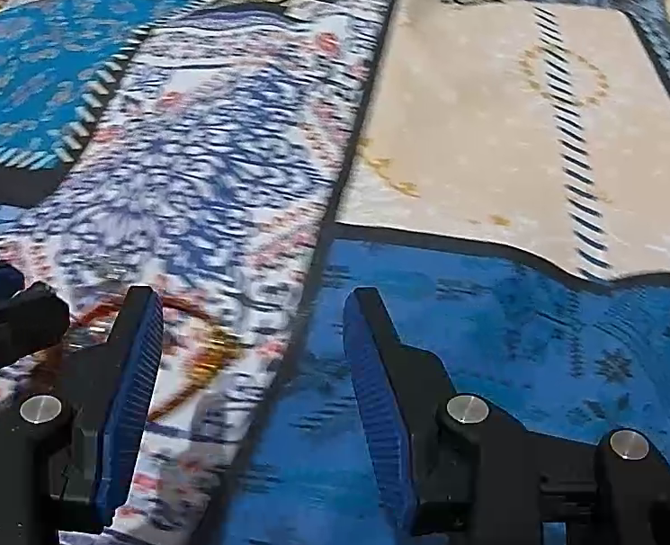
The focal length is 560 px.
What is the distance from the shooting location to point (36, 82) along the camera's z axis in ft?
1.028

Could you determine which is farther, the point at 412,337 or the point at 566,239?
the point at 566,239

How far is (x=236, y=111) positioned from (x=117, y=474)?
0.596 feet

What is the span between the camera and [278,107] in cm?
23.1

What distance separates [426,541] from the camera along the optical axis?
126 mm

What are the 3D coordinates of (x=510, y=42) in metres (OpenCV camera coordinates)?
(0.108, -0.129, 0.297)

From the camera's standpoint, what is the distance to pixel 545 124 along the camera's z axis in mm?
258

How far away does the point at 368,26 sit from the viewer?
0.877 ft

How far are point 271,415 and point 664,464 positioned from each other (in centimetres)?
10.5

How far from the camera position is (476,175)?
22.9 centimetres

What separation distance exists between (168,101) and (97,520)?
278 millimetres

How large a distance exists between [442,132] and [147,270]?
14.2 centimetres

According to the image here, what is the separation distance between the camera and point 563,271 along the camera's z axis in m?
0.195

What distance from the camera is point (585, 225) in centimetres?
21.4

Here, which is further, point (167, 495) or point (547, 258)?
point (547, 258)

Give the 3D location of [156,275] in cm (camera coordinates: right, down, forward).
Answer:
(-6.2, 0.2, 18.8)

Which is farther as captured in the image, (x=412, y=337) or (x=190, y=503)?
(x=412, y=337)
